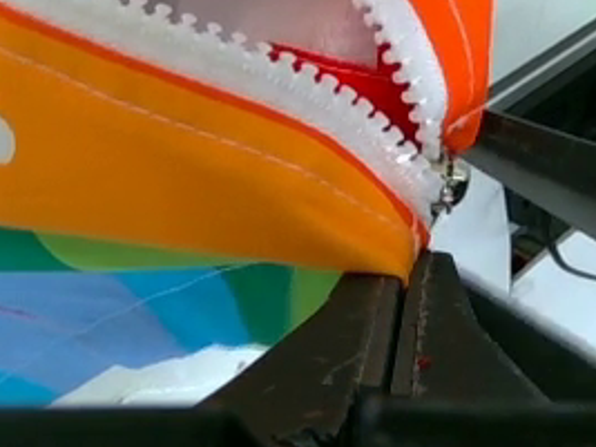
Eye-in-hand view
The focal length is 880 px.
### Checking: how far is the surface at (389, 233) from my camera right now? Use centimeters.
Depth: 13.4 cm.

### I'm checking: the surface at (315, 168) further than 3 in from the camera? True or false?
True

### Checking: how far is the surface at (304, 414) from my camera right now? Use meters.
Roughly 0.080 m from the viewpoint.

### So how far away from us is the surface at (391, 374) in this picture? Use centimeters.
It's roughly 9.1 cm from the lens.

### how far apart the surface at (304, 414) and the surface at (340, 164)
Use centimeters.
It's about 5.8 cm.

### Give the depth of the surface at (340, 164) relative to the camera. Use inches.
The camera is 5.2 in from the surface at (340, 164).

